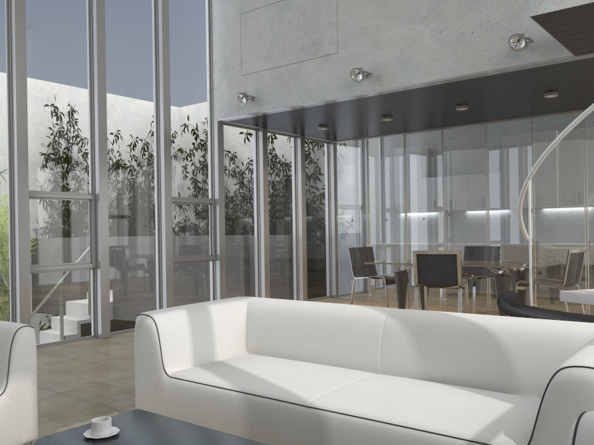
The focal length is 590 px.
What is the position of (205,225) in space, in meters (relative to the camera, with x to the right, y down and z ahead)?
(-1.23, 0.04, 8.06)

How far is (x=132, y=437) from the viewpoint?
7.45 feet

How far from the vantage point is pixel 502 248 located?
8.44m

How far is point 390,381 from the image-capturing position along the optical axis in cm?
305

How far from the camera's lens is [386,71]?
647 centimetres

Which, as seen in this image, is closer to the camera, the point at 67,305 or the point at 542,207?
the point at 67,305

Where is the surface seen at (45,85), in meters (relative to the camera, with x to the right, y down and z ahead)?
(-2.65, -1.44, 6.33)

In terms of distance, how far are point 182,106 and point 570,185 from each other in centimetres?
524

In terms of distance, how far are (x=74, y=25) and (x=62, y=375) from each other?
385 cm

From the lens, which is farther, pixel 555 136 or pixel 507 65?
pixel 555 136

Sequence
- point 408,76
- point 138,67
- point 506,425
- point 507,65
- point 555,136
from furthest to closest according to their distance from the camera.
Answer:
point 555,136 > point 138,67 > point 408,76 > point 507,65 > point 506,425

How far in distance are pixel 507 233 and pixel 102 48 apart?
5827 millimetres

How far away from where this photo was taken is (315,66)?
23.2ft

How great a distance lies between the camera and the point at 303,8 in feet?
23.6

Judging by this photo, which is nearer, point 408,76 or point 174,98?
point 408,76

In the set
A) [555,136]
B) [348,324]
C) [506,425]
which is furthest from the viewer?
[555,136]

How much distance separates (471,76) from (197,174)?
3780mm

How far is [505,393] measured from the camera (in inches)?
110

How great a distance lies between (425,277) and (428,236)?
246 cm

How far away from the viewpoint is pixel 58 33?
21.2 ft

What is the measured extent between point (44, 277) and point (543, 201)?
6.34 m

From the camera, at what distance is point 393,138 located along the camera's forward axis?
9.55 metres

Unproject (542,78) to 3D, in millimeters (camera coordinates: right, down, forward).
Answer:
(2524, -1478, 6075)
